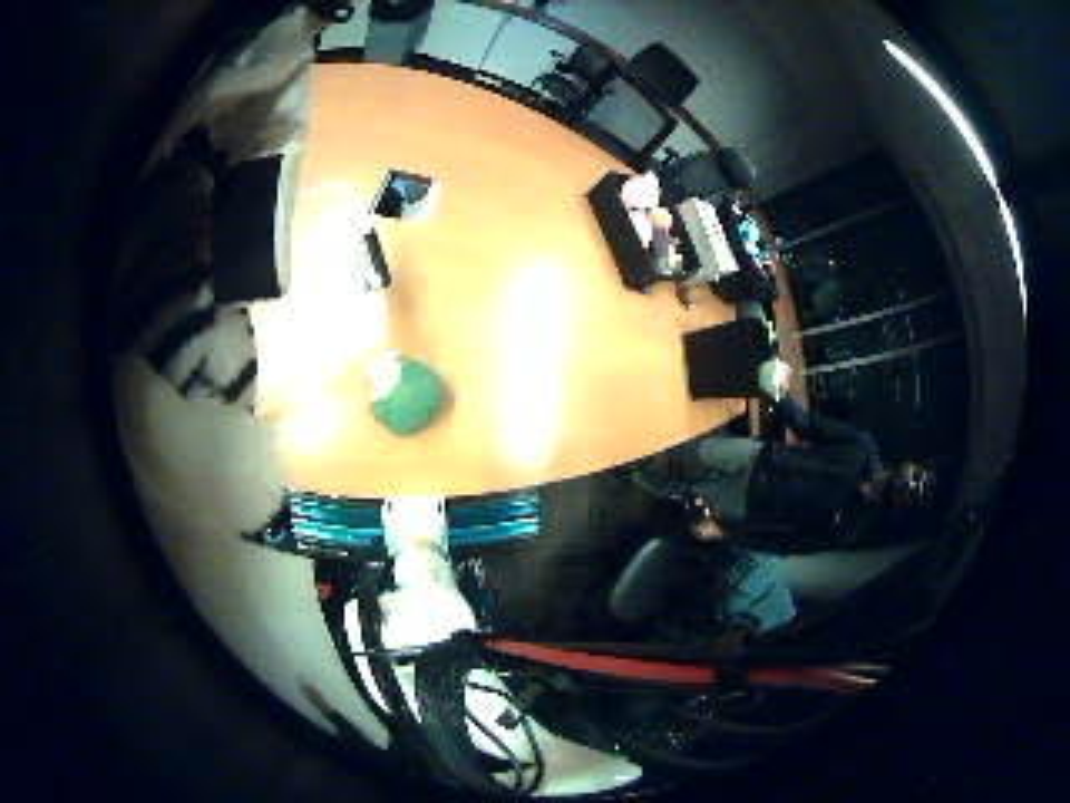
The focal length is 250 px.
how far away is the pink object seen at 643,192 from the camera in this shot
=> 792mm, roughly.
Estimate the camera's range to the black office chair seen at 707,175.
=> That's 1441mm.
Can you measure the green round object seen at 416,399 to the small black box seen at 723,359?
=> Close to 918mm.
